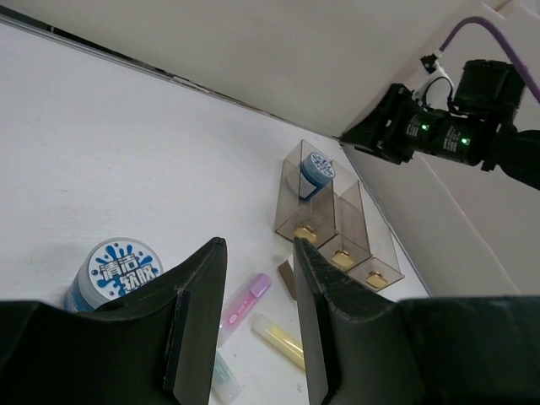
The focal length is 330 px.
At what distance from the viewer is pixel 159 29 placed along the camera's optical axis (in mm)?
565

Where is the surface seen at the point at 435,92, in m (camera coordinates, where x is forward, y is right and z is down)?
(0.453, 0.226, -0.159)

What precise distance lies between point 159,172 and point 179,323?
16.11 inches

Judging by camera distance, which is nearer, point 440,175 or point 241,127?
point 241,127

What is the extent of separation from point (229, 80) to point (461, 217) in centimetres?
61.4

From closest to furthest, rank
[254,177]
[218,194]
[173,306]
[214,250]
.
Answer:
1. [173,306]
2. [214,250]
3. [218,194]
4. [254,177]

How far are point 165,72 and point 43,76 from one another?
0.241 meters

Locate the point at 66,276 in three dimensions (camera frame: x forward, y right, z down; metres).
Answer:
(0.301, -0.190, 0.064)

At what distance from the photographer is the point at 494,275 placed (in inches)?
28.01

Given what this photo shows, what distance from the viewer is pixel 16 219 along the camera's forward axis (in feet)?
0.997

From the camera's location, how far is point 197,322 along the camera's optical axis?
0.299 ft

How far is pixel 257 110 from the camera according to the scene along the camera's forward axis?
78.3cm

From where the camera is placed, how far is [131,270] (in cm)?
26.9

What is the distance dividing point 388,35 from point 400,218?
45.1 centimetres

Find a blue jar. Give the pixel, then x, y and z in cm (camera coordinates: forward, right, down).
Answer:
(113,272), at (26.0, -12.6, 5.1)

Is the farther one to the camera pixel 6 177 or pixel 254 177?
pixel 254 177

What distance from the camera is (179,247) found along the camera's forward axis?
39.8 centimetres

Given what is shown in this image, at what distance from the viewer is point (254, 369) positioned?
1.192 feet
